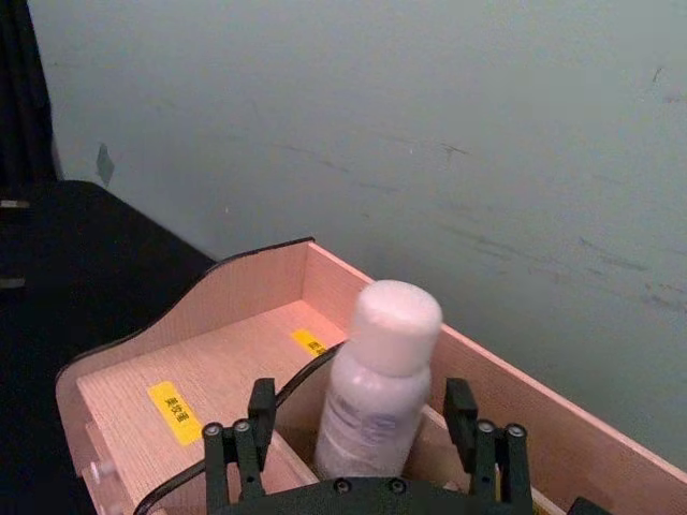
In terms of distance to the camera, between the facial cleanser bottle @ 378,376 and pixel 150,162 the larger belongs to pixel 150,162.
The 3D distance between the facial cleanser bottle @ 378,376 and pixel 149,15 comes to 0.551 m.
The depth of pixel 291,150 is 0.426 m.
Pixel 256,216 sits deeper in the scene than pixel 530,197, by 0.205 m.
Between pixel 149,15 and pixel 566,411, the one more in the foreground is pixel 566,411.
